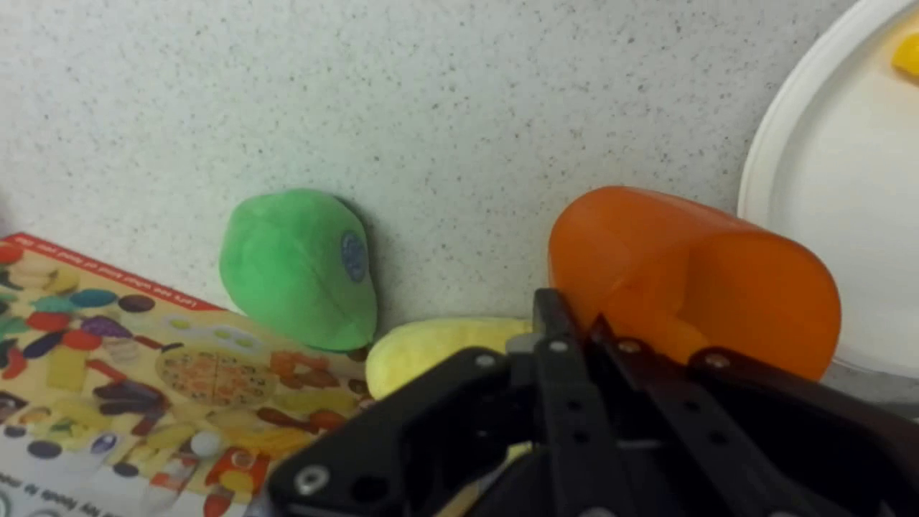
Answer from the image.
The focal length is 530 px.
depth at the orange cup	16 cm
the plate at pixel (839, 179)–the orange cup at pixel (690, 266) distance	10 cm
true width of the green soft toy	6 cm
